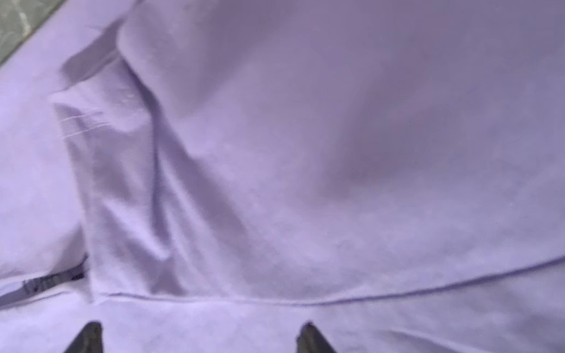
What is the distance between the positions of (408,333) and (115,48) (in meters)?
0.147

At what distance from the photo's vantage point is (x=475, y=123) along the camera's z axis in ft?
0.398

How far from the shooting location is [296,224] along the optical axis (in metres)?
0.143

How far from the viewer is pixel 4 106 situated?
0.157 metres

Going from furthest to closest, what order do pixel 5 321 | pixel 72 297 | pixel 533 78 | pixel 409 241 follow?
pixel 5 321 > pixel 72 297 > pixel 409 241 > pixel 533 78

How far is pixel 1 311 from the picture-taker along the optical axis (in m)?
0.202

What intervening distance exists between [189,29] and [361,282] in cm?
10.7

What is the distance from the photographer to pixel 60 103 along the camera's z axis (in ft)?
0.456

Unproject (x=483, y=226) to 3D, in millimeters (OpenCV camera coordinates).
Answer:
(59, 13, 130)

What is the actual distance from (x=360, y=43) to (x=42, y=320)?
0.212 m

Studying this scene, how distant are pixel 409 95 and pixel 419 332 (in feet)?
0.249

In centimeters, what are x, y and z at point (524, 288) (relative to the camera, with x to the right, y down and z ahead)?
(6.9, 2.9, 13.1)

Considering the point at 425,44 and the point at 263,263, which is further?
the point at 263,263

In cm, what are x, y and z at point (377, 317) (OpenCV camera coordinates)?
(3.1, 4.6, 14.7)

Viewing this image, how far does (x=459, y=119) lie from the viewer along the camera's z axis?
12.2cm

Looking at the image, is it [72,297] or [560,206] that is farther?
[72,297]

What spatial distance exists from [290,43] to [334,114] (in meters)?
0.027

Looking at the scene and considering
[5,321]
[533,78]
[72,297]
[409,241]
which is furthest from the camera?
[5,321]

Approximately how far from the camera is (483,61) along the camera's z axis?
11.6 cm

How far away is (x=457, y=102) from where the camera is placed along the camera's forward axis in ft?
0.396

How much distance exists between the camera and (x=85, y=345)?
0.080 metres

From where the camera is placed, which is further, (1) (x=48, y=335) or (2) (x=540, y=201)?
(1) (x=48, y=335)
